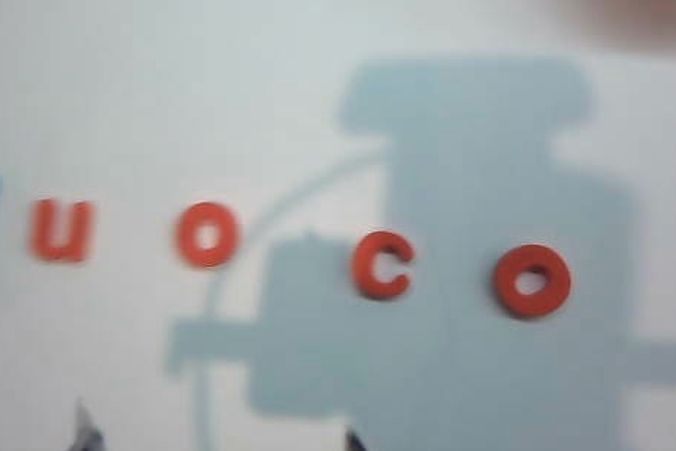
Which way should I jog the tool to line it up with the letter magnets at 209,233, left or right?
Left.
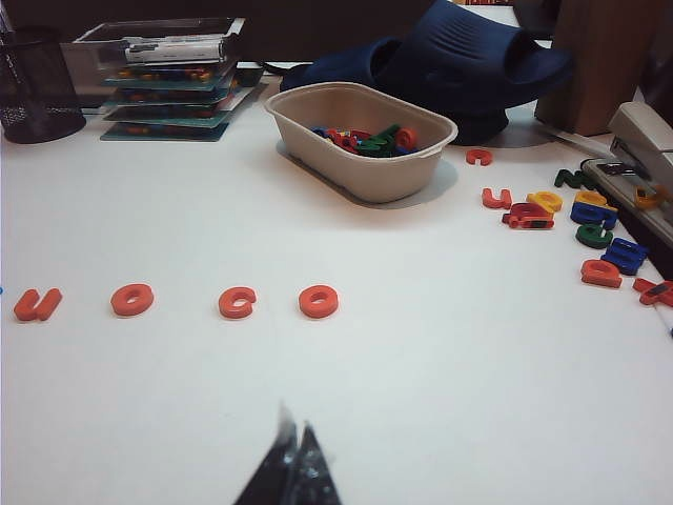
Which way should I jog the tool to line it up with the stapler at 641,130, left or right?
Right.
